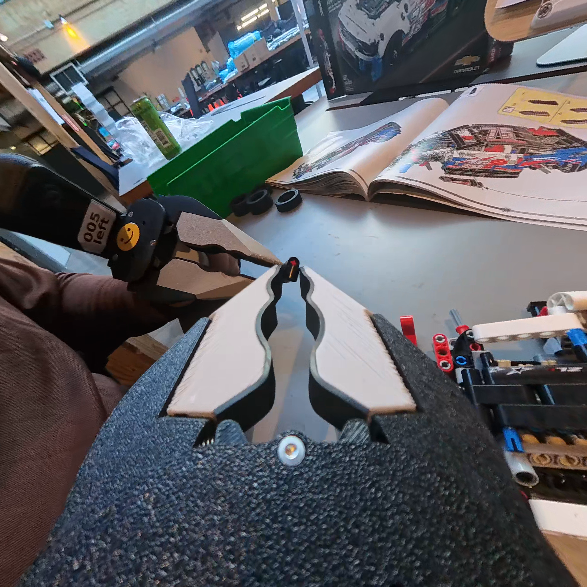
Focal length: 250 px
farther object (the spot at pixel x=411, y=188 | the spot at pixel x=540, y=507):
the spot at pixel x=411, y=188
camera range to the spot at pixel x=401, y=11:
46.4 cm
estimated 3D distance, the spot at pixel x=399, y=291 to the spot at pixel x=540, y=507:
14.8 cm
the spot at pixel x=522, y=242 or the spot at pixel x=581, y=50 farther away:
the spot at pixel x=581, y=50
the spot at pixel x=389, y=58 camera range:
53.5 cm
point-to-point distance the spot at pixel x=389, y=58–the spot at pixel x=411, y=188:
48.3 cm
